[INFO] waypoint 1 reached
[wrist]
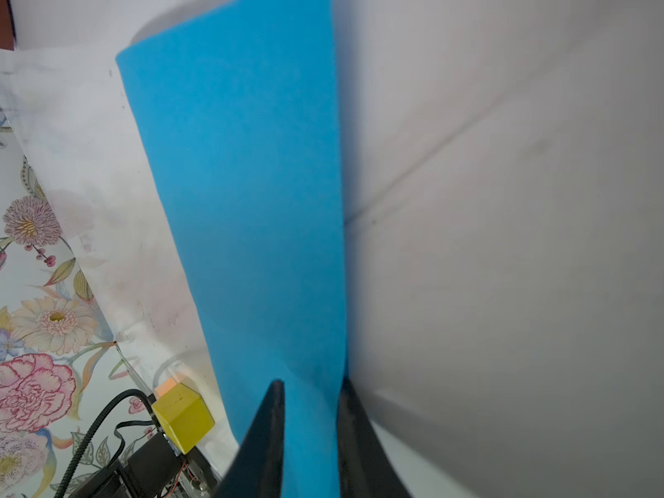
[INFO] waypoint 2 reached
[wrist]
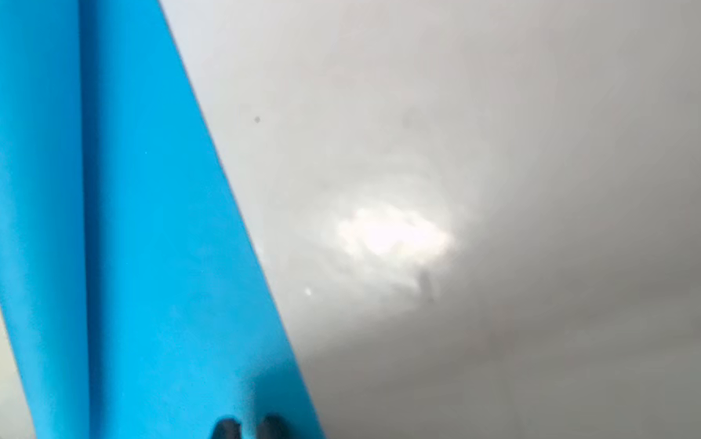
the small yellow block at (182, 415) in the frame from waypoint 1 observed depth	0.226 metres
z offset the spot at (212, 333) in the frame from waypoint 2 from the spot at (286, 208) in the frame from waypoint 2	0.023 metres
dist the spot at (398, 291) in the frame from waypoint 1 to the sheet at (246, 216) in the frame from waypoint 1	0.047 metres
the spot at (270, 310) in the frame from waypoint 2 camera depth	0.085 metres
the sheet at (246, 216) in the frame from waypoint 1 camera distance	0.082 metres
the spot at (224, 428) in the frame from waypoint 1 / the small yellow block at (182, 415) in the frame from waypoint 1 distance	0.036 metres
